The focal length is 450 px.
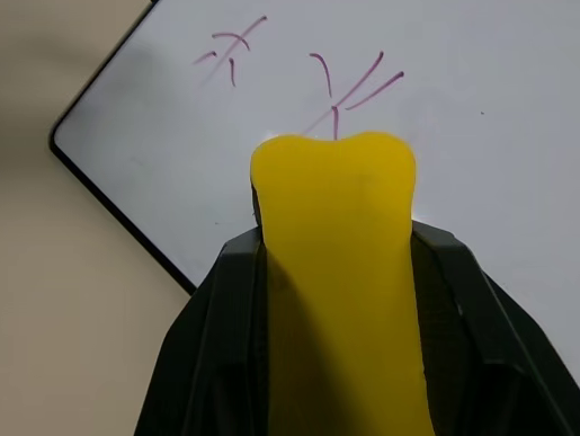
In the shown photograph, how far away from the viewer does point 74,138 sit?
252 millimetres

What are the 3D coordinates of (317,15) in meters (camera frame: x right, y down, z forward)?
(0.013, -0.098, 0.211)

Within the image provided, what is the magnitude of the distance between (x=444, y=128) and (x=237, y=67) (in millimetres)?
108

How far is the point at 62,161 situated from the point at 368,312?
8.91 inches

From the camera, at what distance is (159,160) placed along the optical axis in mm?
225

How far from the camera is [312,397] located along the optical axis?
0.274ft

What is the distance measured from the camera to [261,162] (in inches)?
3.70

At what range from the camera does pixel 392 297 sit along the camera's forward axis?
8.7 cm

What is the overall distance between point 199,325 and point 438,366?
0.04 meters

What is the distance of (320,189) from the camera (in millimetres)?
92

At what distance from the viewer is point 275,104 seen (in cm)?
20.7

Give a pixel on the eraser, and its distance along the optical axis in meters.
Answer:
(339, 259), 0.088 meters

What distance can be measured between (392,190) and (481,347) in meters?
0.04

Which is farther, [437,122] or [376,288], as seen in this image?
[437,122]

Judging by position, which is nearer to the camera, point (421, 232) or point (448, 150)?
point (421, 232)

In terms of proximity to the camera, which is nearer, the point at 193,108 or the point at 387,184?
the point at 387,184

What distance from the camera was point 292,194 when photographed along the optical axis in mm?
92

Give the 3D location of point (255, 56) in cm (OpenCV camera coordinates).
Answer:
(-1.7, -8.0, 21.8)
